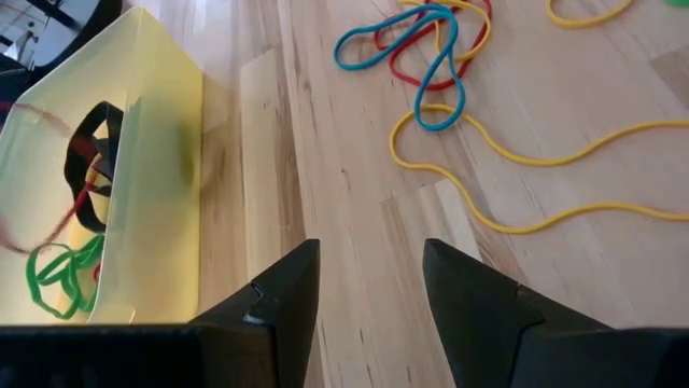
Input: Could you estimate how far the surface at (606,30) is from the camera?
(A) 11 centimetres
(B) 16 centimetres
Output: B
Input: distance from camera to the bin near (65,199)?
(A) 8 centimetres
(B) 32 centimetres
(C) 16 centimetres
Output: B
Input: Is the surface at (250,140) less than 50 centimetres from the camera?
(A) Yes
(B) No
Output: A
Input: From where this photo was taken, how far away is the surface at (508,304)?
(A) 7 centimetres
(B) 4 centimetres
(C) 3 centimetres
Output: A
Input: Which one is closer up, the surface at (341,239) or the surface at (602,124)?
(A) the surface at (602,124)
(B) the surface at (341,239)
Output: A
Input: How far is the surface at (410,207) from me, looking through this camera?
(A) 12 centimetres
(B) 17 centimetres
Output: B
